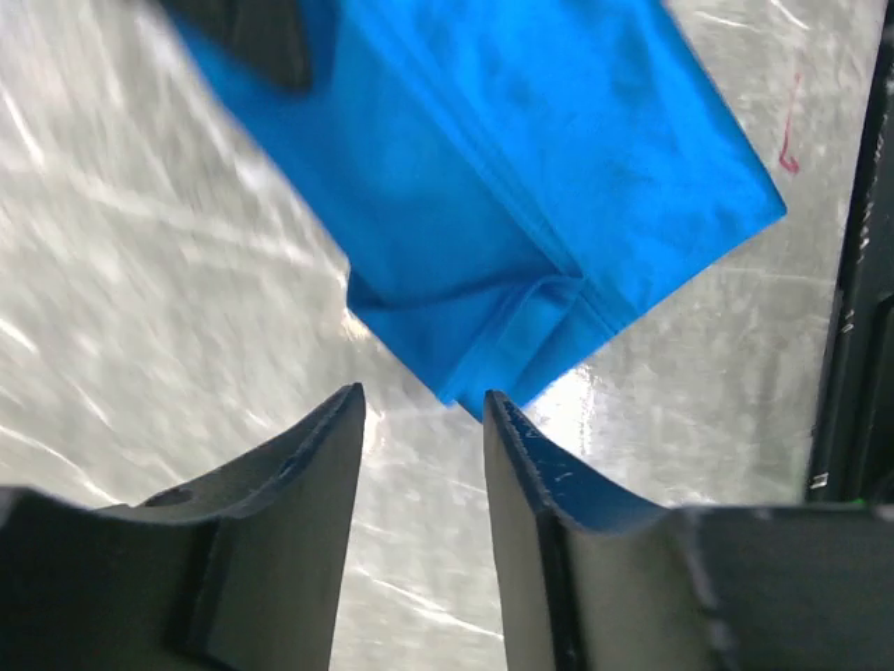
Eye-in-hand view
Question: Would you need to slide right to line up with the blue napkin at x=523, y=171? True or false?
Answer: True

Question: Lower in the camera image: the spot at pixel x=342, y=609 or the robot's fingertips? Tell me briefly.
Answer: In the camera image, the spot at pixel x=342, y=609 appears lower than the robot's fingertips.

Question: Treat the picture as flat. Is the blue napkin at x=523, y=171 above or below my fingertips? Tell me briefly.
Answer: In the picture, the blue napkin at x=523, y=171 is above the fingertips.

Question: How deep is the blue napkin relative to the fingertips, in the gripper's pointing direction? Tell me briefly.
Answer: 11.9 centimetres in the pointing direction.

